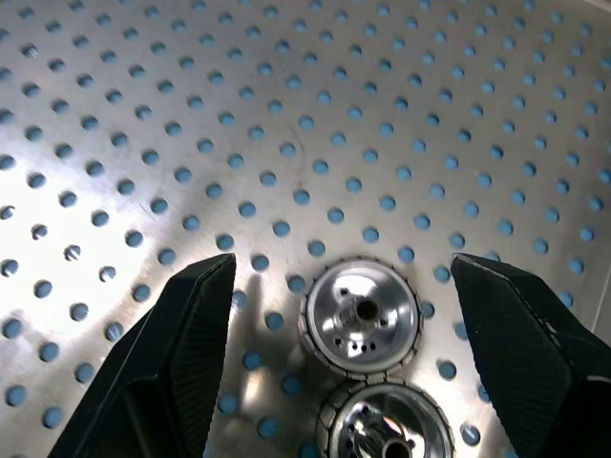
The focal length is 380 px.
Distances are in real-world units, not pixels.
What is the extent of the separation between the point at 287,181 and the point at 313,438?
0.314 feet

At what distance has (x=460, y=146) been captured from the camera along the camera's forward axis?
0.166 m

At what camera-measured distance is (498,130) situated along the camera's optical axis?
6.64 inches

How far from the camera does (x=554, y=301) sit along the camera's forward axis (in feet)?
0.236

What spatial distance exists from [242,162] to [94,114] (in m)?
0.067

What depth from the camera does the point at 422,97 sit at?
173mm

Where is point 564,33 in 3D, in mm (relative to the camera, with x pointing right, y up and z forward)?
(134, 99, 188)

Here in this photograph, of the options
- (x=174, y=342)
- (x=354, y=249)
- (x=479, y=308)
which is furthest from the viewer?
(x=354, y=249)

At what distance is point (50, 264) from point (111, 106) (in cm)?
7.3

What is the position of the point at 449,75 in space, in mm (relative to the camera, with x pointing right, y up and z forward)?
(70, 72, 176)

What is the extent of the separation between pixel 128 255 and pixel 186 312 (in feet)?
0.264

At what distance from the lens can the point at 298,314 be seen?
0.448 ft

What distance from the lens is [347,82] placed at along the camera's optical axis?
0.175 metres

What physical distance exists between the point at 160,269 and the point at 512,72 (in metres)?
0.183

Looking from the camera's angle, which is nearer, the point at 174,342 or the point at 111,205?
the point at 174,342

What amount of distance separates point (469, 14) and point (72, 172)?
20.0 cm

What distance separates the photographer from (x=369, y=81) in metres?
0.175

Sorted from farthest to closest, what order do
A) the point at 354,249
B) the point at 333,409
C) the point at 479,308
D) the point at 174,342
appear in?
1. the point at 354,249
2. the point at 333,409
3. the point at 479,308
4. the point at 174,342

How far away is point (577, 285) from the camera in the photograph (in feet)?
0.484

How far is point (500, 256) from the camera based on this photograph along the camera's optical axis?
0.152 meters

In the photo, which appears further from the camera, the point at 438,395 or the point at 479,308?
the point at 438,395

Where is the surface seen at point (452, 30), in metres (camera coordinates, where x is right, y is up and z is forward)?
(0.076, 0.099, 0.185)
